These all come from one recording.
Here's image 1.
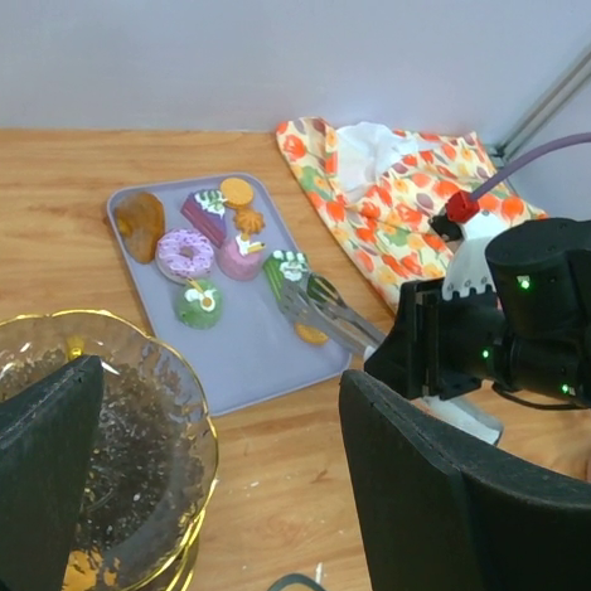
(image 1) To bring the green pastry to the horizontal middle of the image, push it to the right.
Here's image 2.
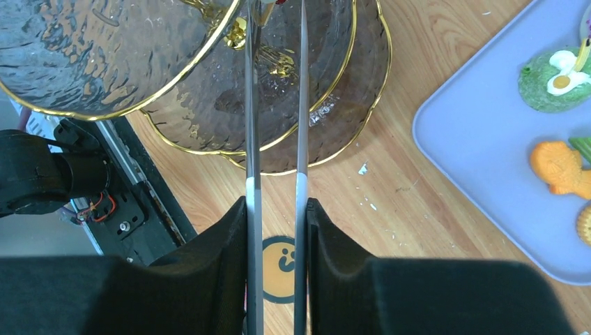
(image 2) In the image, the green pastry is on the right.
